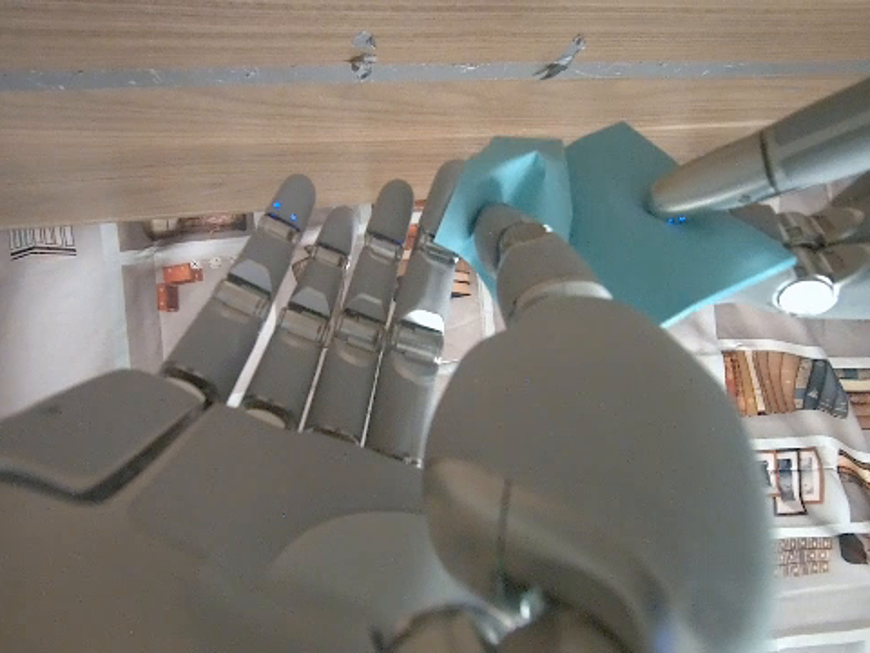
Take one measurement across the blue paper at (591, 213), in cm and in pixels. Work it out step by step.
Real span ~ 10.7 cm
Edge pixels: (458, 187), (788, 253)
Span in the image = sqrt((788 - 458)**2 + (253 - 187)**2) = 337 px
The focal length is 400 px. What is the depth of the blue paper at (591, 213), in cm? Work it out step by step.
Distance from the camera = focal length * real span / span in the image = 400 * 10.7 / 337 = 12.7 cm
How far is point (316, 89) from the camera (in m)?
0.312
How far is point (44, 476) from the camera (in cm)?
5.1
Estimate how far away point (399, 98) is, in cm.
34.0
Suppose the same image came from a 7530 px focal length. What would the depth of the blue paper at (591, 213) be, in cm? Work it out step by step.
Distance from the camera = focal length * real span / span in the image = 7530 * 10.7 / 337 = 239.1 cm
